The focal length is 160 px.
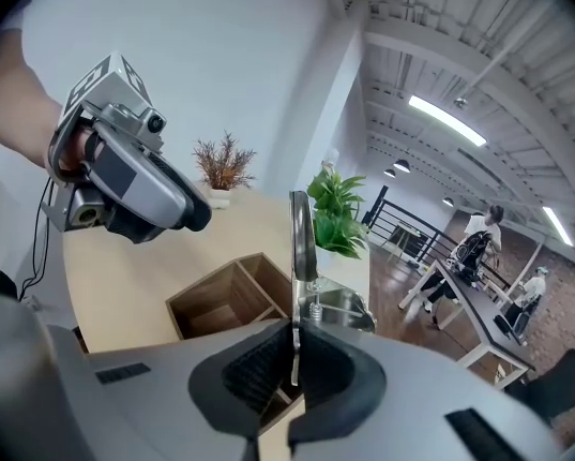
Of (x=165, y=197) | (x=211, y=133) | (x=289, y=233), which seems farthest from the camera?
(x=211, y=133)

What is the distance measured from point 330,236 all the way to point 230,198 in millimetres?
579

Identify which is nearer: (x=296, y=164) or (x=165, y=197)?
(x=165, y=197)

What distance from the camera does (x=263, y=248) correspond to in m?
0.501

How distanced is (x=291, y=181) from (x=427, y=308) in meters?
2.442

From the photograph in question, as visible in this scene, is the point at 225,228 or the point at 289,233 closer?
the point at 225,228

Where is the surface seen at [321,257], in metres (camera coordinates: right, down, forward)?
(0.090, 0.072, 0.413)

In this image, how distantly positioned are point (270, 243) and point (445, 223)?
6.229m

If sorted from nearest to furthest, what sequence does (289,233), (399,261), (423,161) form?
(289,233)
(399,261)
(423,161)

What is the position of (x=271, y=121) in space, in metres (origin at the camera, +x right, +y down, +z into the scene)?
(-0.132, -0.859, 1.150)

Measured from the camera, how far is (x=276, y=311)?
18.9 cm

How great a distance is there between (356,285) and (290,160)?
130.8 centimetres

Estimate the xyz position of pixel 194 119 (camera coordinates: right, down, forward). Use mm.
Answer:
(-478, -568, 680)

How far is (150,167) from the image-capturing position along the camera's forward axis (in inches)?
3.19

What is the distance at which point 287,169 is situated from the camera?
4.895 feet

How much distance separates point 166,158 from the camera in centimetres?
65.9

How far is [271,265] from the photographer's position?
0.261m

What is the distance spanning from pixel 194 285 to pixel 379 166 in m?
5.335

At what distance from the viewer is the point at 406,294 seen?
1.868 metres

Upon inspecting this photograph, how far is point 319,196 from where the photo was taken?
0.385 metres

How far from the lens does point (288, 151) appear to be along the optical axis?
1.437 meters

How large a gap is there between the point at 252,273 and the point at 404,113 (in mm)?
3835

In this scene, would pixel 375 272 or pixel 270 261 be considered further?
pixel 375 272
